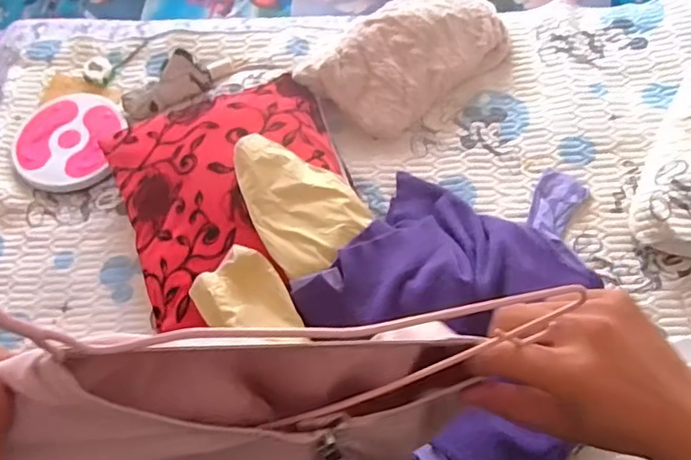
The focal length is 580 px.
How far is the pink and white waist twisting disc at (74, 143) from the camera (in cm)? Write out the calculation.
Opposite edges: (17, 134), (120, 133)
Real size ≈ 23.4 cm
Apparent size = sqrt((120 - 17)^2 + (134 - 133)^2) = 103 px
Distance from the camera = focal length * real size / apparent size = 580 * 23.4 / 103 = 131.8 cm
